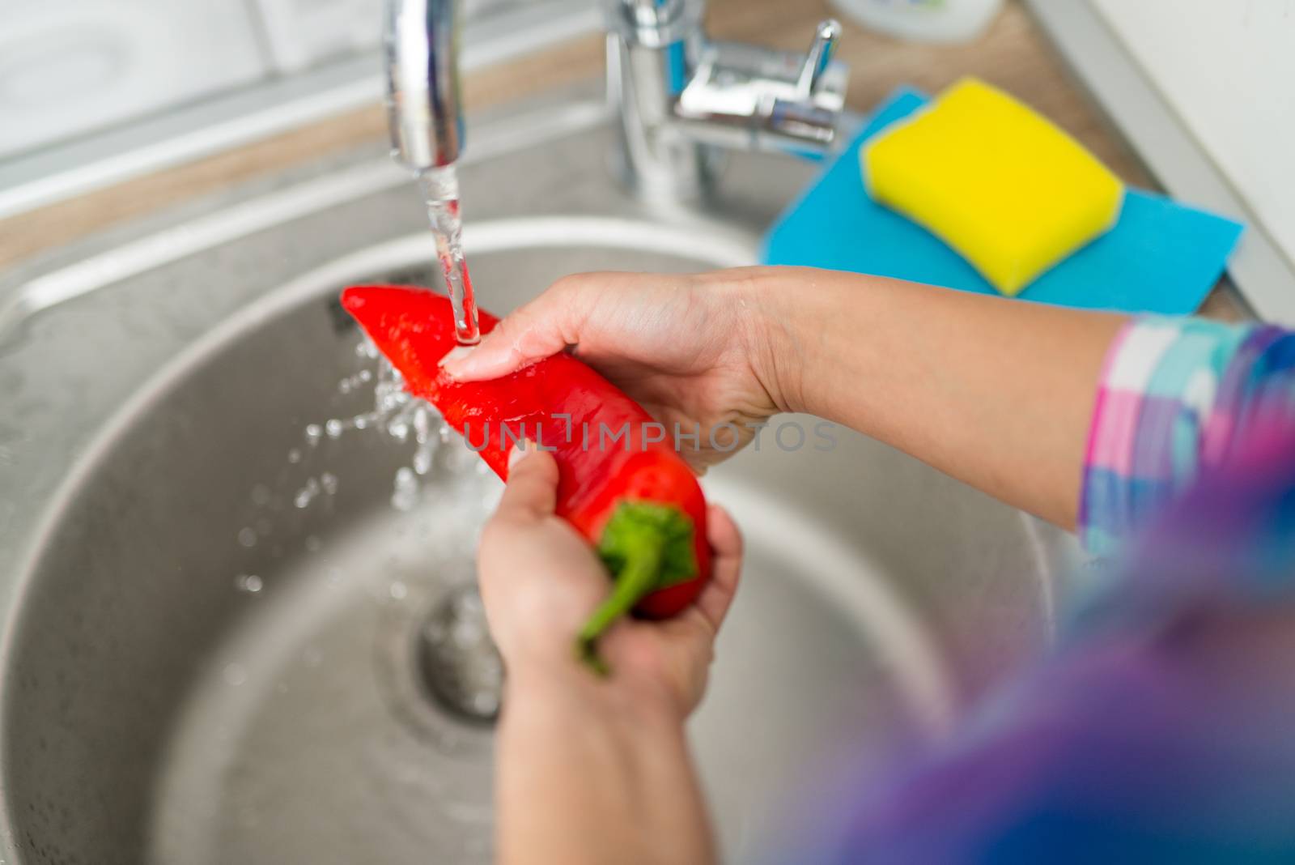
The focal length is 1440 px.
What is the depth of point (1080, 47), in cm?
75.9
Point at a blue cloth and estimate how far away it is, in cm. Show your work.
Location: (1089, 279)
Edges: (783, 216), (1221, 270)
Size in the image = √((1221 - 783)² + (270 - 216)²) = 441 px
True size ≈ 20.7 cm
Distance = focal length · true size / size in the image = 1440 · 20.7 / 441 = 67.6 cm
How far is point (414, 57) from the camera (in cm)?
47.6
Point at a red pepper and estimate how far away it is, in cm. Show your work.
Location: (580, 441)
Edges: (373, 285), (705, 581)
Size in the image = √((705 - 373)² + (581 - 285)²) = 445 px
True size ≈ 17.4 cm
Distance = focal length · true size / size in the image = 1440 · 17.4 / 445 = 56.3 cm
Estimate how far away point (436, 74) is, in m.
0.479
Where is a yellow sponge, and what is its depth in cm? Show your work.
Location: (994, 181)
Edges: (874, 138), (1107, 228)
Size in the image = √((1107 - 874)² + (228 - 138)²) = 250 px
True size ≈ 11.4 cm
Distance = focal length · true size / size in the image = 1440 · 11.4 / 250 = 65.7 cm
